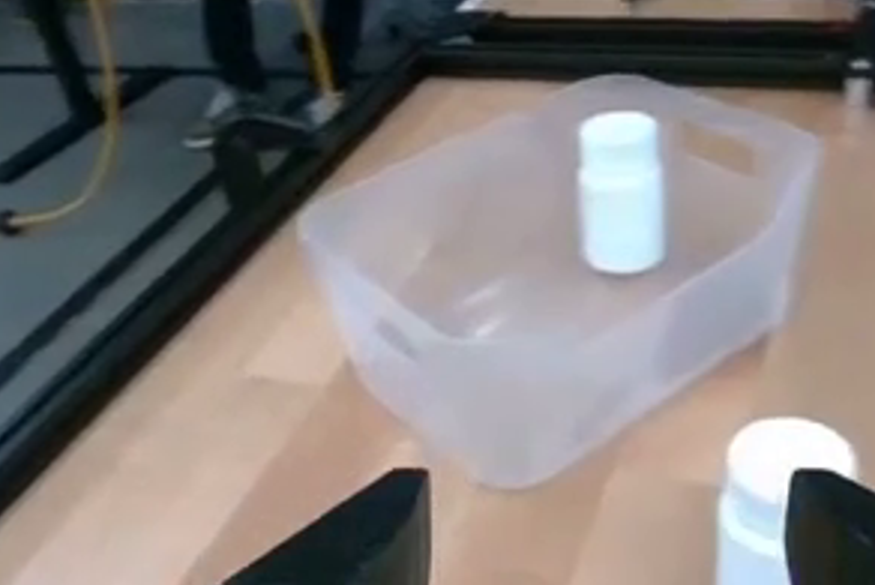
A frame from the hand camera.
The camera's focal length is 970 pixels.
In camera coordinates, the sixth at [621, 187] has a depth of 45.5 centimeters.
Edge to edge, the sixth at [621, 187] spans 4.3 centimeters.
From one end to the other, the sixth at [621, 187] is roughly 7.9 centimeters.
